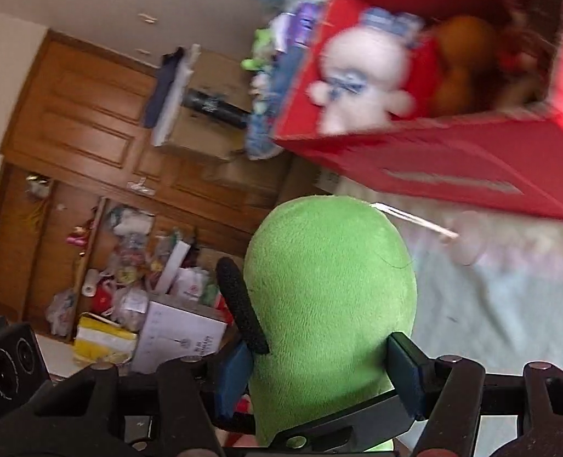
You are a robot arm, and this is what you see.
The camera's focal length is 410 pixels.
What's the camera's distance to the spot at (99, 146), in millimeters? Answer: The spot at (99, 146) sits about 2331 mm away.
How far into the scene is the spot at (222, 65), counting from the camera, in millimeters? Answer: Its depth is about 1292 mm.
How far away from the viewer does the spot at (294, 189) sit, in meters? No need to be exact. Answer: Estimated at 1.46 m.
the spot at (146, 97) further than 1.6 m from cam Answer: yes
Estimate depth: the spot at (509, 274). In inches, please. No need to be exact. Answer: The camera is 10 in from the spot at (509, 274).
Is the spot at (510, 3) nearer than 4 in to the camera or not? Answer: no
